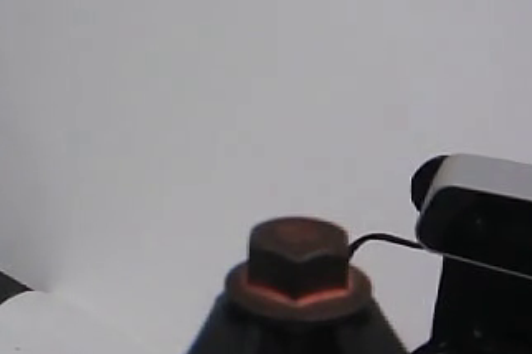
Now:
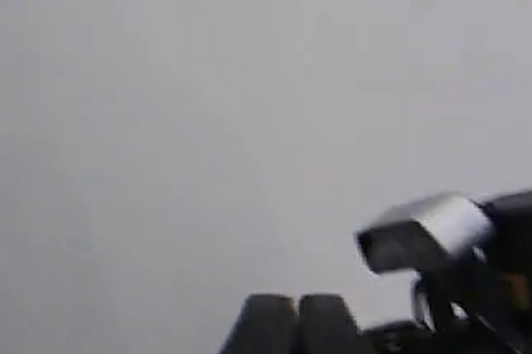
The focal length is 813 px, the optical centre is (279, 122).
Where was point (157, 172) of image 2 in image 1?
out of view
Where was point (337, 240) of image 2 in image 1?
[72, 116]
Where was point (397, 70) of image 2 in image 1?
out of view
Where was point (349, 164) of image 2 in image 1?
[91, 32]
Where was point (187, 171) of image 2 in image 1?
out of view
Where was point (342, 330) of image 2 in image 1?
on the gripper
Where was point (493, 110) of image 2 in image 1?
out of view
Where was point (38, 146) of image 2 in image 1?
out of view
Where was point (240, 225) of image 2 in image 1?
out of view
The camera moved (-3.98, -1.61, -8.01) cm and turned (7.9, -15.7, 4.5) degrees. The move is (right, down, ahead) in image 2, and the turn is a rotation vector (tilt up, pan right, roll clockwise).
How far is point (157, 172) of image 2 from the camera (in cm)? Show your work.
Match in image 1: out of view, so can't triangulate
Estimated depth ≈ 104.4 cm
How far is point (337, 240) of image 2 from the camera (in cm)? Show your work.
Match in image 1: (72, 116)
Lens distortion: small
Corrected for the turn = (72, 116) rotated by (-7.9, 15.7, -4.5) degrees = (303, 235)
Disparity in x = 303 - 337 = -34 px
Pixels from centre = 303 - 279 = 24 px
Depth = (focal length * move right - pixels from centre * move ahead) / disparity = (813 * (-3.98) - 24 * (-8.01)) / (-34) = (-3235.74 - (-192.24)) / (-34) = -3043.5 / (-34) = 89.5 cm
